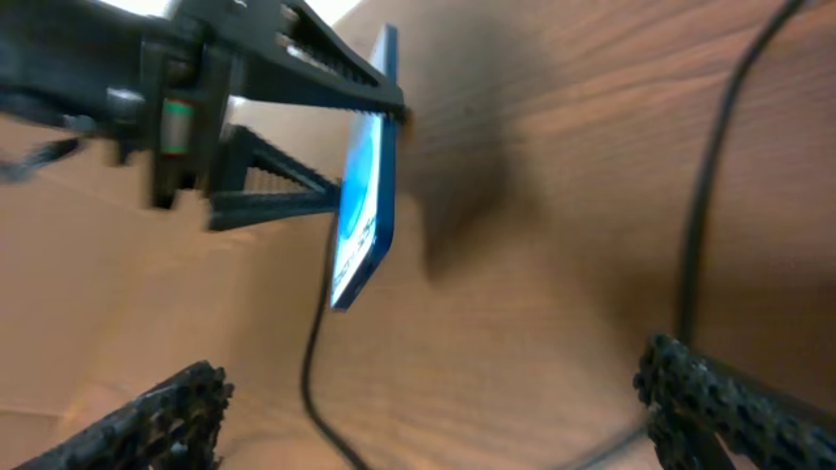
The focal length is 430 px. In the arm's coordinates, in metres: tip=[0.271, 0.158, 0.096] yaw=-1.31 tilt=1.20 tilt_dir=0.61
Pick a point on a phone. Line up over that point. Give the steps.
Phone: pixel (367, 200)
Going straight down, the gripper lands at: (599, 451)
Offset right in the picture: about -0.043 m
Offset up in the picture: about 0.091 m
Picture right, in the arm's axes = (cos(yaw), sin(yaw)) = (cos(-1.31), sin(-1.31)) = (0.258, -0.966)
Picture up, in the arm's axes = (-sin(yaw), cos(yaw)) = (0.966, 0.258)
Move = offset right * picture right + offset up * picture up = -0.043 * (0.258, -0.966) + 0.091 * (0.966, 0.258) = (0.077, 0.065) m
New position = tip + move = (0.271, 0.158) + (0.077, 0.065) = (0.348, 0.223) m
Distance to move = sqrt(0.077^2 + 0.065^2) = 0.101 m
Lined up before moving (within 0.02 m)? 0.101 >= 0.02, so no
